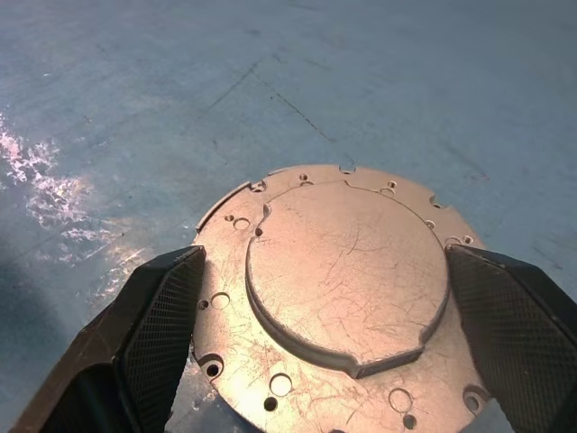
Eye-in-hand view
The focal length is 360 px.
camera range to the surface at (x=282, y=50) (inches)	10.3
the surface at (x=366, y=373) distance from viewpoint (inches)	3.2
d(the surface at (x=252, y=357), the surface at (x=27, y=321)) (inches)	4.1
depth margin the surface at (x=43, y=161) over the surface at (x=252, y=357) (inches)	4.1
true distance the surface at (x=166, y=364) to the surface at (x=366, y=373) (inches)	1.7
farther object (the surface at (x=166, y=364) | the surface at (x=27, y=321))	surface at (x=27, y=321)
the surface at (x=282, y=50) ↔ the surface at (x=363, y=275) distance (inches)	8.7
